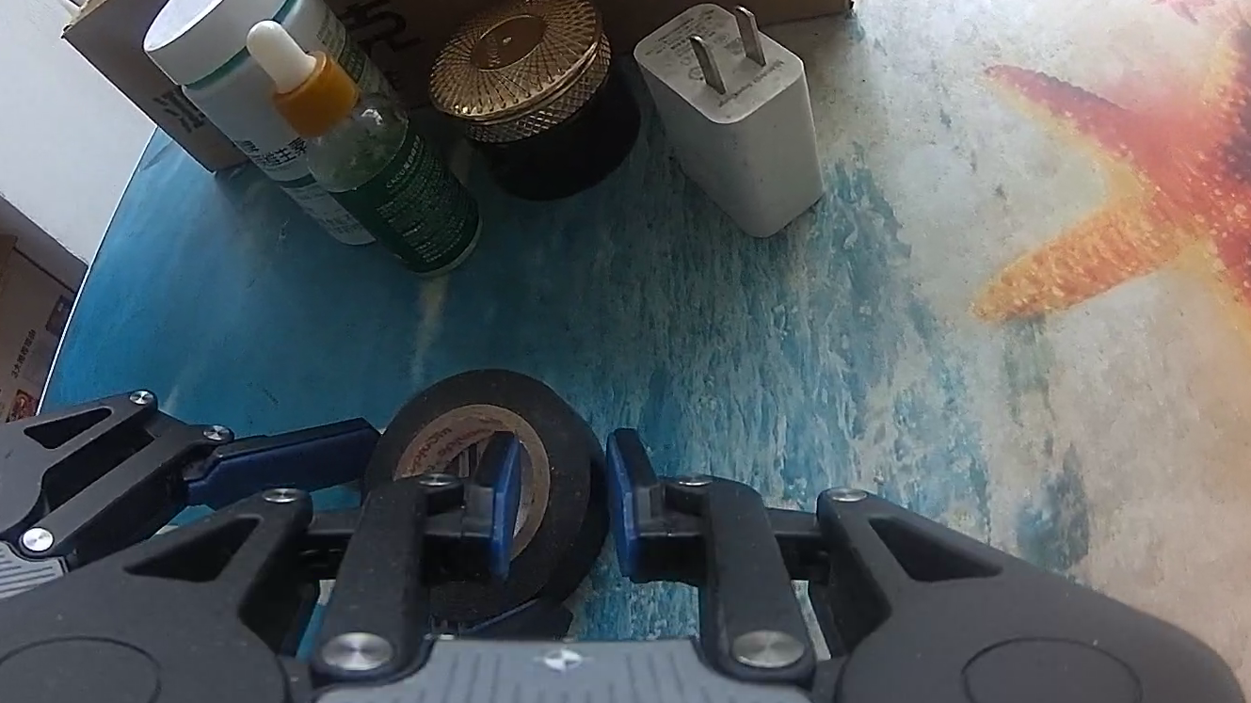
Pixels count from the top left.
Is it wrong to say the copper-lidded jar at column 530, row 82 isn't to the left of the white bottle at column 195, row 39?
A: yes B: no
B: no
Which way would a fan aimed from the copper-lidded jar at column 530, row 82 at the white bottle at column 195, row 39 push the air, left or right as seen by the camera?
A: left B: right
A: left
